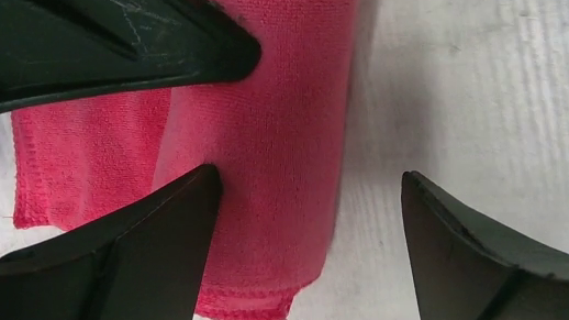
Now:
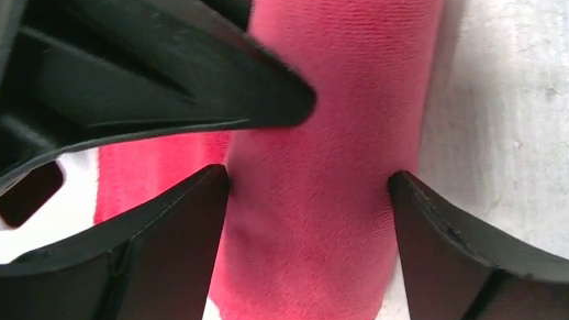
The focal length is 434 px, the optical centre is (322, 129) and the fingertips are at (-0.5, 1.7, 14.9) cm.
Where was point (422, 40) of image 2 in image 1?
out of view
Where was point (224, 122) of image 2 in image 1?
[167, 78]
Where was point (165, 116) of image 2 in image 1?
[101, 73]
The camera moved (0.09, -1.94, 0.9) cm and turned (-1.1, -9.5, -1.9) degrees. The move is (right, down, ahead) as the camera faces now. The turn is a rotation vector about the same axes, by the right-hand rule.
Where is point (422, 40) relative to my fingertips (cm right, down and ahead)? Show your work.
In image 1: out of view, so can't triangulate
Estimated depth ≈ 13.5 cm
Right of the camera = (x - centre x) * depth / focal length = (422 - 322) * 13.5 / 434 = 3.1 cm
Down from the camera = (y - centre y) * depth / focal length = (40 - 129) * 13.5 / 434 = -2.8 cm
Offset = (right, down, depth) - fingertips = (3.1, -2.8, 13.5) - (-0.5, 1.7, 14.9) = (3.6, -4.5, -1.4) cm
If I closed now, would that point be between the fingertips? no
